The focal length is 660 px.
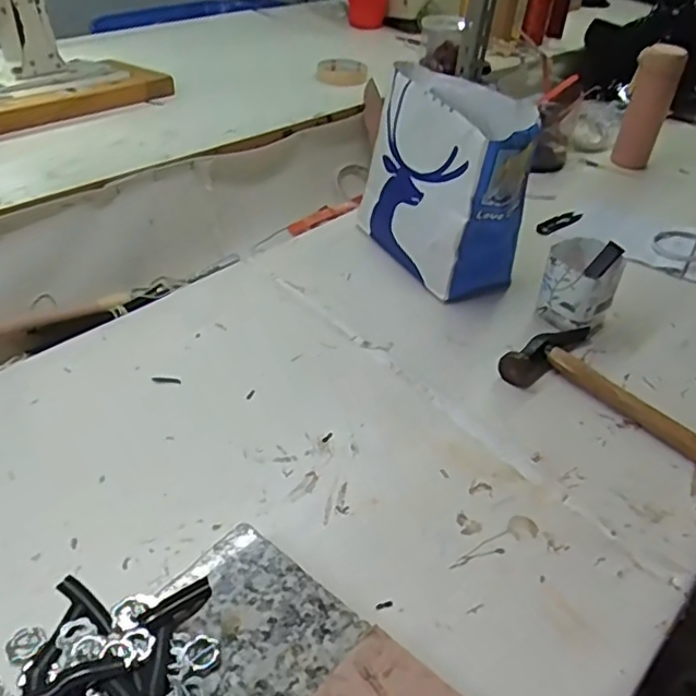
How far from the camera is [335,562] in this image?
1.735 ft

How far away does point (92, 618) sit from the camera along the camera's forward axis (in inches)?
18.79

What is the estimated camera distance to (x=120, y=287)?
81.8 centimetres

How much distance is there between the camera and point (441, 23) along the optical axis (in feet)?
3.73

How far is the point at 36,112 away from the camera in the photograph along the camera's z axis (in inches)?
35.25

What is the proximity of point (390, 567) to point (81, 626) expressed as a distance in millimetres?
233

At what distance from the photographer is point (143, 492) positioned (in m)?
0.57

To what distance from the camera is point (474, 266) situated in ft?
2.56

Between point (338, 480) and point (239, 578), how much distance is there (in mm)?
139

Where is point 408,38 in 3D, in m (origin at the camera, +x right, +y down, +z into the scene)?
(0.121, -0.618, 1.319)

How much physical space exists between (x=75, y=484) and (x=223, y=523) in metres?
0.13

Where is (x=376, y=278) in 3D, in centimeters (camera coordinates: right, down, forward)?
(3.6, -8.7, 83.3)

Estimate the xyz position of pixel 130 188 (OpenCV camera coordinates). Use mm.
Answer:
(-267, -196, 811)

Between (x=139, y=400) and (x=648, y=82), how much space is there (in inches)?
37.10

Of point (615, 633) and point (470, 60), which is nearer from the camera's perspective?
point (615, 633)

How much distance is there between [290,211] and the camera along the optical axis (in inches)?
38.65

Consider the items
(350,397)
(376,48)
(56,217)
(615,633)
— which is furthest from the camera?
(376,48)

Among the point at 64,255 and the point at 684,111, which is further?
the point at 684,111

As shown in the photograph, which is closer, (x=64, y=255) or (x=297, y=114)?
(x=64, y=255)

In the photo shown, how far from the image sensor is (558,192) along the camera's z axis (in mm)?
1067

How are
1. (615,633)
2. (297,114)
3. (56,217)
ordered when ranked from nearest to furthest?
1. (615,633)
2. (56,217)
3. (297,114)

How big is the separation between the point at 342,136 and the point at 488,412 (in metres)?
0.55

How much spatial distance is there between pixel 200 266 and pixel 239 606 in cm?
52.2
